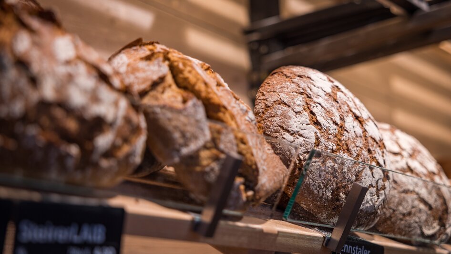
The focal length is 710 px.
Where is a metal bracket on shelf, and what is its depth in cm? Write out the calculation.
Pixel: (218, 197)
Opposite edges: (202, 235), (236, 155)
Apparent span = sqrt((236 - 202)^2 + (235 - 155)^2) = 87 px
Physical span ≈ 10.1 cm
Depth = focal length * physical span / apparent span = 710 * 10.1 / 87 = 82.4 cm
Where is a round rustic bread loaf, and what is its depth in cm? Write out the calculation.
Pixel: (216, 100)
Opposite edges: (123, 48), (281, 184)
Apparent span = sqrt((281 - 123)^2 + (184 - 48)^2) = 208 px
Physical span ≈ 25.5 cm
Depth = focal length * physical span / apparent span = 710 * 25.5 / 208 = 87.0 cm
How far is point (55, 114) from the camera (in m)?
0.706
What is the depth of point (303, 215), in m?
1.001
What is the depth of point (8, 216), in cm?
69.9
